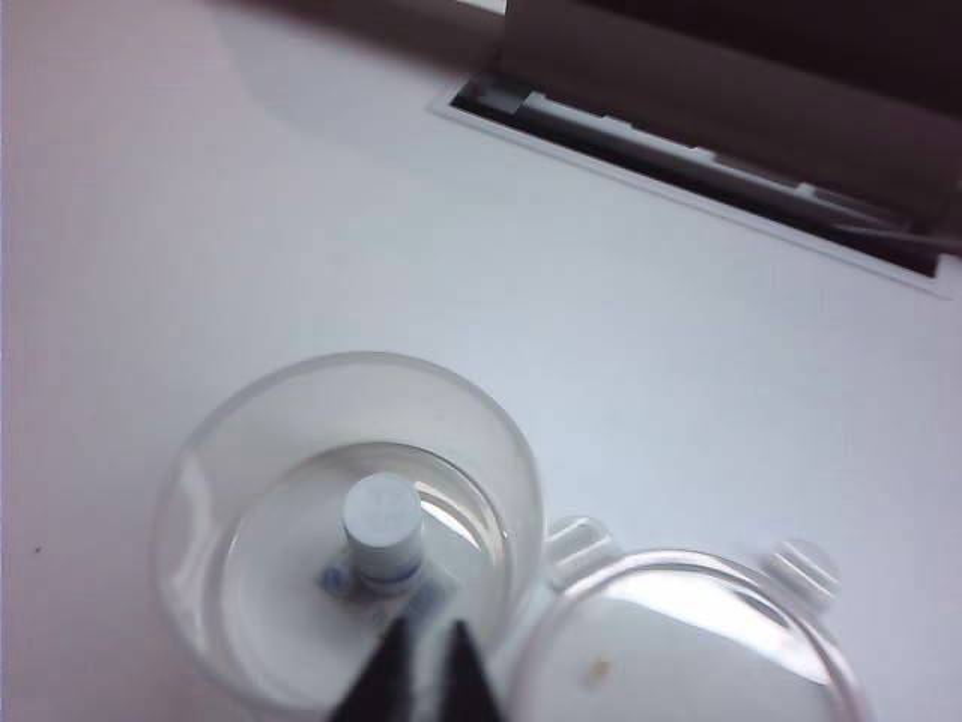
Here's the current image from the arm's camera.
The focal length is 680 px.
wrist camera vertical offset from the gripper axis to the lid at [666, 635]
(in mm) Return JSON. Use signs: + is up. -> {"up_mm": -194}
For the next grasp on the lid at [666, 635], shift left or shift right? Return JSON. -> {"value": "right"}
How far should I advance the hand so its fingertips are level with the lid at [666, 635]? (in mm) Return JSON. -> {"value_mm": 144}
